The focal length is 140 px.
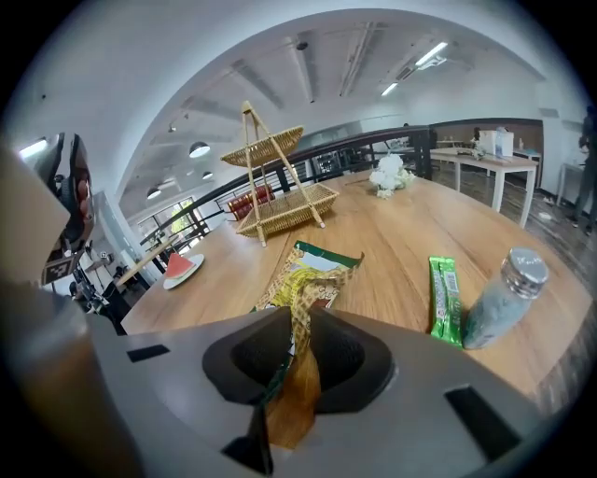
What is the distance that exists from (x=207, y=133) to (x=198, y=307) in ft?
20.86

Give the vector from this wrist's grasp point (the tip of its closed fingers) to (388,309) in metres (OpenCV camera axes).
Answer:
(0.097, 0.018, 0.013)

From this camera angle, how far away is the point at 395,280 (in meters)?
0.14

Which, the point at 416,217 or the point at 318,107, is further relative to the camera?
the point at 318,107

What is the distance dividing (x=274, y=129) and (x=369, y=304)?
287.10 inches

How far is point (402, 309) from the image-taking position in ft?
0.37

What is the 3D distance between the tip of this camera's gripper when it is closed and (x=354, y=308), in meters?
0.07

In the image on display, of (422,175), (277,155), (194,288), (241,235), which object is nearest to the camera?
(194,288)

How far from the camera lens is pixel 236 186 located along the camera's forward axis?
49.67 inches

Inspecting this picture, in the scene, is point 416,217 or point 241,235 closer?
point 416,217

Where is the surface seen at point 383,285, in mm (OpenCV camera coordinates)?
(98, 54, 146)

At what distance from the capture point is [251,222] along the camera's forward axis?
411mm

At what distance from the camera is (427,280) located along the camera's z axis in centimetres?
12.4

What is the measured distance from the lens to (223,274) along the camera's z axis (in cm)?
28.4

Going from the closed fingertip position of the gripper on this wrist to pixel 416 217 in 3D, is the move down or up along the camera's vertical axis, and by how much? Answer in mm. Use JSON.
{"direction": "up", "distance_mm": 93}

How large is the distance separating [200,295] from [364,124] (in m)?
7.39

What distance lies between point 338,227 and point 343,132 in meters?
7.50

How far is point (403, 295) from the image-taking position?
12.5 cm

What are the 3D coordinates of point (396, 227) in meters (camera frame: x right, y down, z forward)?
(0.176, -0.021, 0.226)

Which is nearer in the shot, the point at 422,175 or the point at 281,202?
the point at 281,202

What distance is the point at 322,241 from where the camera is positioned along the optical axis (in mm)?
270

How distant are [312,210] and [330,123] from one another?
716.3 centimetres

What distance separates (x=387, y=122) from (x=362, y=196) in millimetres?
7178

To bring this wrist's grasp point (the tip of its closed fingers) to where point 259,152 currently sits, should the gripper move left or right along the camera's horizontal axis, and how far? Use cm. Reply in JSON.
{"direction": "left", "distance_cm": 8.2}

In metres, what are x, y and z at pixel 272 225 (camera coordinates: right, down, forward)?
(-0.063, -0.032, 0.328)

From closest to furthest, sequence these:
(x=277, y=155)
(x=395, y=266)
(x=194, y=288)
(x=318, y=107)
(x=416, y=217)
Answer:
1. (x=395, y=266)
2. (x=416, y=217)
3. (x=194, y=288)
4. (x=277, y=155)
5. (x=318, y=107)

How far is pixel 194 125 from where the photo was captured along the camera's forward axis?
311.2 centimetres
